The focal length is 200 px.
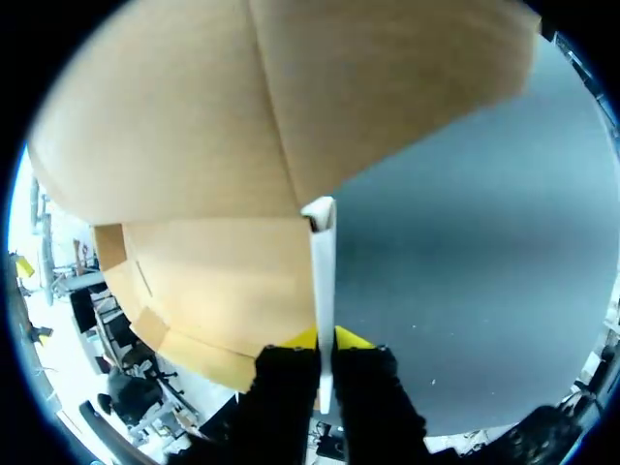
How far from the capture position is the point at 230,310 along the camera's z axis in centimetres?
13.0

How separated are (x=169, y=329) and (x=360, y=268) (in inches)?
8.51

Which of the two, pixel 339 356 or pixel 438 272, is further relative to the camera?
pixel 438 272

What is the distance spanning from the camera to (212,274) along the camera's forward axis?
118mm

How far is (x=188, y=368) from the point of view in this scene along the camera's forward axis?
13.6 cm

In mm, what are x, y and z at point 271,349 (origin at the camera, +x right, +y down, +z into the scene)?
(-21, 41, 73)

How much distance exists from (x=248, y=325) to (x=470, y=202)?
0.18 meters

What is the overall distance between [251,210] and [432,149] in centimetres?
12.4

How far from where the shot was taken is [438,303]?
124 mm

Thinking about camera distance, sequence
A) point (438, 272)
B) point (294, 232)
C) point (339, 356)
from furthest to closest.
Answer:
point (438, 272), point (294, 232), point (339, 356)

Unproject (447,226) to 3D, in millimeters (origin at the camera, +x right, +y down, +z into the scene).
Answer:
(83, -15, 118)

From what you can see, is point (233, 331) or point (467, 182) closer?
point (467, 182)

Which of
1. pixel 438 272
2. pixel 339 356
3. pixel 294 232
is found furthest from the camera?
pixel 438 272

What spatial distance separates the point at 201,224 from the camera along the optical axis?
0.10 metres

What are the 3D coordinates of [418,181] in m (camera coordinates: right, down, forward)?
(0.063, -0.045, 0.121)

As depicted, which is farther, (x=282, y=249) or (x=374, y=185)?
(x=374, y=185)

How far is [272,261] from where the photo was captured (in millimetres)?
106

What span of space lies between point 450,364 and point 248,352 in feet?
0.57

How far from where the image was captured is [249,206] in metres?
0.09

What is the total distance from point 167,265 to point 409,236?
0.586 ft

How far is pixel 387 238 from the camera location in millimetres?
131

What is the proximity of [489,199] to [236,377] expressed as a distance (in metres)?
0.24

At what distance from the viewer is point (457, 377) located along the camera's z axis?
0.397ft
